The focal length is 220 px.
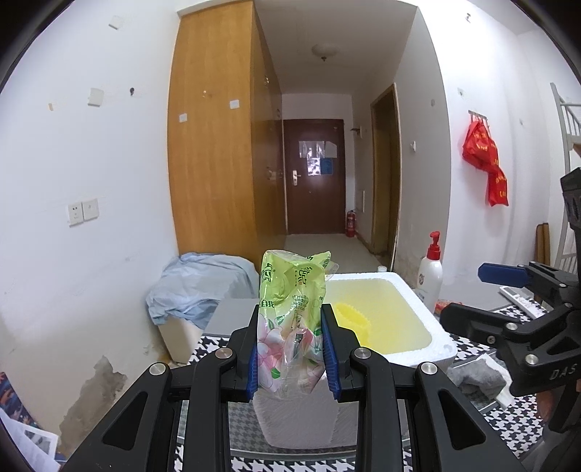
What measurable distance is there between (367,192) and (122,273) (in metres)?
3.023

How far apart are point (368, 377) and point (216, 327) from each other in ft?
1.439

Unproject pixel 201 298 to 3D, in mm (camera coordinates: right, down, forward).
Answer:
(-450, 230, 1033)

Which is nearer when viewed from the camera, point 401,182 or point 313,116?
point 401,182

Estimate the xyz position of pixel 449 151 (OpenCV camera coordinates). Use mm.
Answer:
(1015, -653, 1078)

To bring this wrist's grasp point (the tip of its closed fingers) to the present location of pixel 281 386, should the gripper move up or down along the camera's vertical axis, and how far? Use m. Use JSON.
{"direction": "down", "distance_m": 0.025}

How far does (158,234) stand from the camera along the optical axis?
47.45 inches

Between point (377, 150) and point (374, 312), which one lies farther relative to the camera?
point (377, 150)

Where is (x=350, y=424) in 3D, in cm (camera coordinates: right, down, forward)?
(5.6, 16.8, 16.5)

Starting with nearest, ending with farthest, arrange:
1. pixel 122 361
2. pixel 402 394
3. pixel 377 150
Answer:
pixel 402 394 → pixel 122 361 → pixel 377 150

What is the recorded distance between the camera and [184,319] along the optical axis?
3.304 ft

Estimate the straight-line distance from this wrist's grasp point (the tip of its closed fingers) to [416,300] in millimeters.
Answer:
170

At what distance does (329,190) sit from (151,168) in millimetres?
3072

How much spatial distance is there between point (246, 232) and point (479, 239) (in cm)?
168.0

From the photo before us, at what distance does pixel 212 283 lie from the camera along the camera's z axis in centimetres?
115.9

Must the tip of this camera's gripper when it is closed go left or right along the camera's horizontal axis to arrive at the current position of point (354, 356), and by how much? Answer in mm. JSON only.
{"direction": "right", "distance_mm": 24}

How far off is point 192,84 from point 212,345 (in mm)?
1549

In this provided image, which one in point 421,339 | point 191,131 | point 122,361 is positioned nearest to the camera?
point 421,339

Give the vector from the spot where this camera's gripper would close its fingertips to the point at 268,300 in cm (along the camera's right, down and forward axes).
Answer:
(-1.1, -1.3, -3.0)

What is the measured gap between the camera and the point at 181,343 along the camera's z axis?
108.2cm

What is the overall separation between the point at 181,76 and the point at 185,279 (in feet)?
4.525

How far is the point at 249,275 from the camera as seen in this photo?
4.486 ft

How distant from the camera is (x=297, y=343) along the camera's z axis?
94mm

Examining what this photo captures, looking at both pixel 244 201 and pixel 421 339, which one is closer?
pixel 421 339

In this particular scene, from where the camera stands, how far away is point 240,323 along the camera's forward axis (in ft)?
1.510

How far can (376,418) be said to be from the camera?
0.159ft

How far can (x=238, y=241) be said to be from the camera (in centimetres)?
142.7
